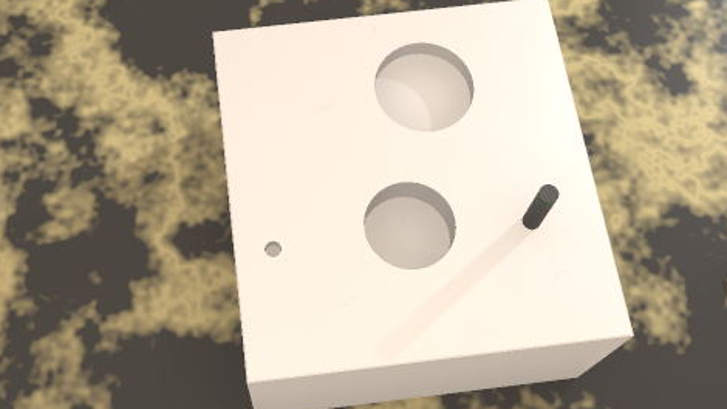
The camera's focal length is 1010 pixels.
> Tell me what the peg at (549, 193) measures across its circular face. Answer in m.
0.006
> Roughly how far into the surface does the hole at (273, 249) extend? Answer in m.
0.004
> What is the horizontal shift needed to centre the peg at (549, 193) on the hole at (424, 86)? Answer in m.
0.057
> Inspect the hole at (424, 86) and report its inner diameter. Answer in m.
0.034
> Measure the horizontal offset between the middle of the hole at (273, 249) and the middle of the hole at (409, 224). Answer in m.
0.044
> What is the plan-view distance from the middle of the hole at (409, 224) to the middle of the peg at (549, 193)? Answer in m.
0.039
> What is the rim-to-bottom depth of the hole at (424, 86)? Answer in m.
0.008
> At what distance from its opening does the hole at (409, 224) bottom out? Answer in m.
0.014
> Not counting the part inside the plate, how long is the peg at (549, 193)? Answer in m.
0.025
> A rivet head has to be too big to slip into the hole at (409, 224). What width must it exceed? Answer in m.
0.029
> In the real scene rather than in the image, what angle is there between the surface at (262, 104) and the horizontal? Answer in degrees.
0
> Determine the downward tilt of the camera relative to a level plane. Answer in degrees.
70
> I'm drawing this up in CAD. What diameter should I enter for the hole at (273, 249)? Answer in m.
0.005
